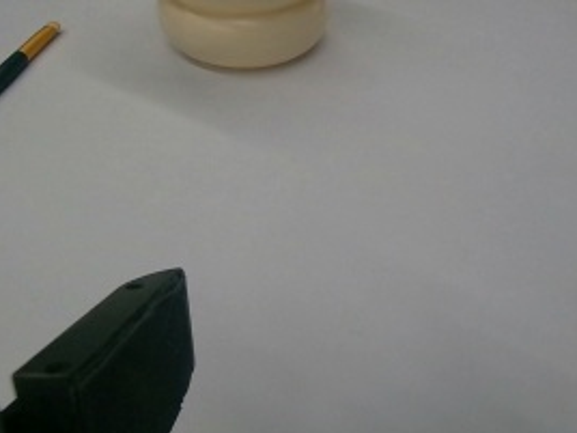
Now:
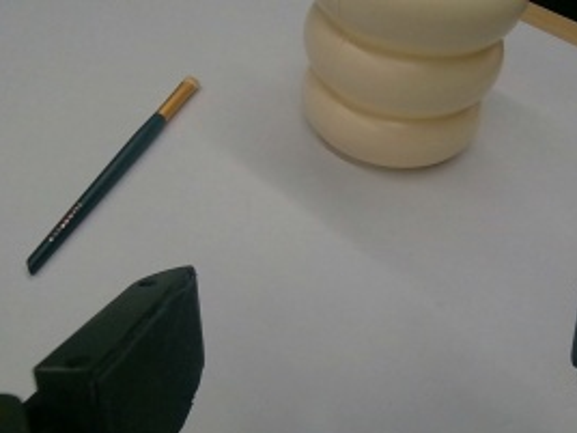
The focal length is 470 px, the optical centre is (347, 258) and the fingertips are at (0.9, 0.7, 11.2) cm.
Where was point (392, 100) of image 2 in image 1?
out of view
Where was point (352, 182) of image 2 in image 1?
[217, 86]
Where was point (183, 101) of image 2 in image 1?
[46, 41]
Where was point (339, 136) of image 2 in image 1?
[195, 45]
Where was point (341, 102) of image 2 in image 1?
[187, 9]
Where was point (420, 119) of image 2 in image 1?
[268, 12]
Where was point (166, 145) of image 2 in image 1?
[32, 78]
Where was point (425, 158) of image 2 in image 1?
[282, 53]
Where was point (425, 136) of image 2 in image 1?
[276, 30]
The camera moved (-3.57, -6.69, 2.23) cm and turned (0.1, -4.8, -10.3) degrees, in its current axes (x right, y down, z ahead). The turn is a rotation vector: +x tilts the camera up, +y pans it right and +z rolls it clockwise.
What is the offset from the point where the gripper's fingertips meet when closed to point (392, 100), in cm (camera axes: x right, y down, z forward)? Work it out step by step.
Match in image 1: out of view, so can't triangulate
Depth by eye ≈ 21.6 cm
Right of the camera = (x - centre x) * depth / focal length = (392 - 347) * 21.6 / 470 = 2.1 cm
Down from the camera = (y - centre y) * depth / focal length = (100 - 258) * 21.6 / 470 = -7.3 cm
From the fingertips = (right, down, depth) - fingertips = (2.1, -7.3, 21.6) - (0.9, 0.7, 11.2) = (1.2, -8.0, 10.4) cm
If I closed now, would that point be between the fingertips? no
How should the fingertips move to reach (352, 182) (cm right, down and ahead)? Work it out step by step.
Match in image 1: (217, 86)
Lens distortion: small
With the camera's turn undone = (217, 86) rotated by (-0.1, 4.8, 10.3) degrees = (290, 73)
Parallax in y = 73 - 182 = -109 px
Pixels from centre = 73 - 258 = -185 px
Depth = (focal length * move down - pixels from centre * move ahead) / parallax = (470 * (-6.69) - (-185) * 2.23) / (-109) = (-3144.3 - (-412.55)) / (-109) = -2731.75 / (-109) = 25.1 cm
Right of the camera = (x - centre x) * depth / focal length = (352 - 347) * 25.1 / 470 = 0.3 cm
Down from the camera = (y - centre y) * depth / focal length = (182 - 258) * 25.1 / 470 = -4.1 cm
From the fingertips = (right, down, depth) - fingertips = (0.3, -4.1, 25.1) - (0.9, 0.7, 11.2) = (-0.6, -4.8, 13.9) cm
If I closed now, would that point be between the fingertips? no
